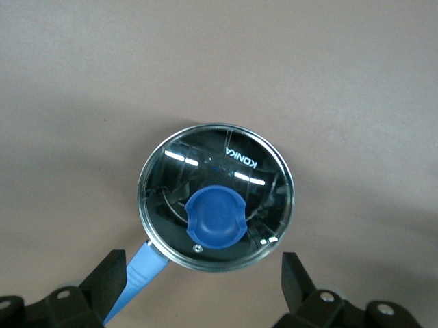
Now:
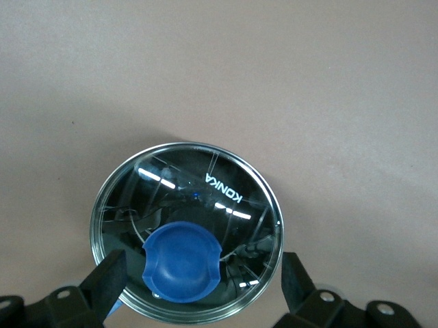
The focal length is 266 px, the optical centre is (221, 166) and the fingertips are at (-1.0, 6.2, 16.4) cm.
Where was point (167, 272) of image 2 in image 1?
[205, 226]
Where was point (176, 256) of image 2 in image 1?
[210, 213]
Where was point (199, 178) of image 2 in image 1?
[220, 152]
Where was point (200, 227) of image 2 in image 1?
[228, 188]
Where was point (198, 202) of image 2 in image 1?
[222, 171]
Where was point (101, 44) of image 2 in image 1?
[120, 48]
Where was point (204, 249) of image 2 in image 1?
[233, 204]
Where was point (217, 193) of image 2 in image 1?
[236, 162]
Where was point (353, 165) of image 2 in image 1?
[350, 128]
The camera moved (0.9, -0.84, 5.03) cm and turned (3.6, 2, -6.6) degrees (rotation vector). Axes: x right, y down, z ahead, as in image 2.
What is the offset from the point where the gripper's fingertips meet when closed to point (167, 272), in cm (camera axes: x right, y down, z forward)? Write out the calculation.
Same point in image 1: (205, 226)
Lens distortion: small
Without the rotation = (205, 226) rotated by (-3.6, -2, 6.6) degrees = (187, 241)
Shift in y = 241 - 272 = -31 px
Pixels from centre = 241 - 166 = 75 px
Depth = (focal length * move down - pixels from centre * move ahead) / shift = (266 * (-0.84) - 75 * 5.03) / (-31) = (-223.44 - 377.25) / (-31) = -600.69 / (-31) = 19.4 cm
Right of the camera = (x - centre x) * depth / focal length = (167 - 221) * 19.4 / 266 = -3.9 cm
Down from the camera = (y - centre y) * depth / focal length = (272 - 166) * 19.4 / 266 = 7.7 cm
Offset = (right, down, depth) - fingertips = (-3.9, 7.7, 19.4) - (-1.0, 6.2, 16.4) = (-2.9, 1.5, 3.0) cm
Would the fingertips close on that exact spot? no
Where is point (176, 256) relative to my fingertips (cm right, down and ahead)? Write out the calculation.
Same point in image 1: (210, 213)
Lens distortion: small
Without the rotation = (210, 213) rotated by (-3.6, -2, 6.6) degrees = (194, 228)
Shift in y = 228 - 256 = -28 px
Pixels from centre = 228 - 166 = 62 px
Depth = (focal length * move down - pixels from centre * move ahead) / shift = (266 * (-0.84) - 62 * 5.03) / (-28) = (-223.44 - 311.86) / (-28) = -535.3 / (-28) = 19.1 cm
Right of the camera = (x - centre x) * depth / focal length = (176 - 221) * 19.1 / 266 = -3.2 cm
Down from the camera = (y - centre y) * depth / focal length = (256 - 166) * 19.1 / 266 = 6.5 cm
Offset = (right, down, depth) - fingertips = (-3.2, 6.5, 19.1) - (-1.0, 6.2, 16.4) = (-2.2, 0.3, 2.7) cm
Would the fingertips close on that exact spot? no
